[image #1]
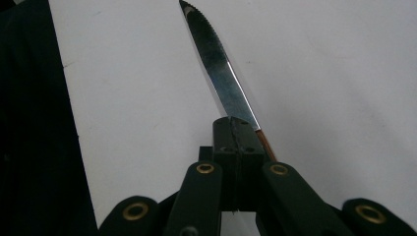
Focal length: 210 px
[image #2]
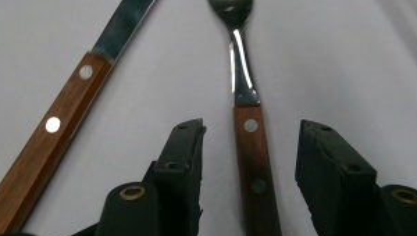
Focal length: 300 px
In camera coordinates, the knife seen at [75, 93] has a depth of fourteen centimetres.
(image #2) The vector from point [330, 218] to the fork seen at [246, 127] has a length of seven centimetres.
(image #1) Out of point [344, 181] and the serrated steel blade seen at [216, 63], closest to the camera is point [344, 181].
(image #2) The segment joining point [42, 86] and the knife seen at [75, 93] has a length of two centimetres.
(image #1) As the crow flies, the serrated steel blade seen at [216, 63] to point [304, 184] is nine centimetres.
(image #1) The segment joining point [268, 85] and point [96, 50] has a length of eleven centimetres.
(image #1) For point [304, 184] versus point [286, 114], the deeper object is point [286, 114].
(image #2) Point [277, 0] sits sixteen centimetres from the camera.
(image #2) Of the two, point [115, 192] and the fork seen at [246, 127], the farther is the fork seen at [246, 127].
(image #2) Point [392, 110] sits fourteen centimetres from the camera.
